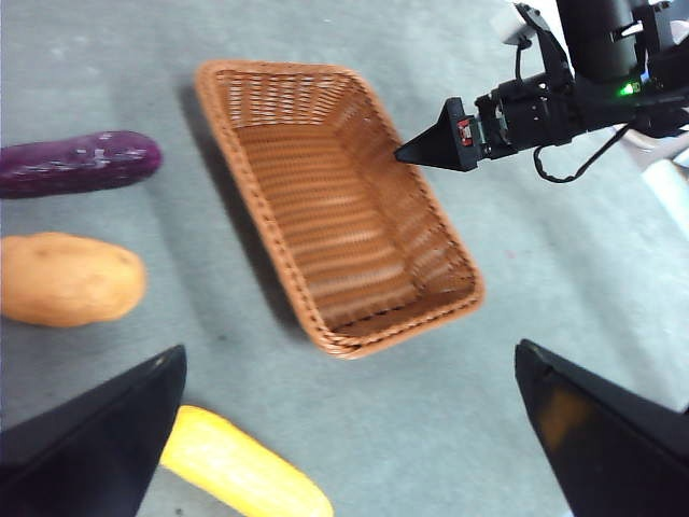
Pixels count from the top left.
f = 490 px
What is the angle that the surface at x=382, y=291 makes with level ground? 0 degrees
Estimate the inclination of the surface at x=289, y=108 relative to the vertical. 17 degrees
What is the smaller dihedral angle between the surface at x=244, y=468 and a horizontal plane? 7 degrees
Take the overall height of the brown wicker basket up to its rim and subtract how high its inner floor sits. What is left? 5.9 cm
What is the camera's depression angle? 49 degrees
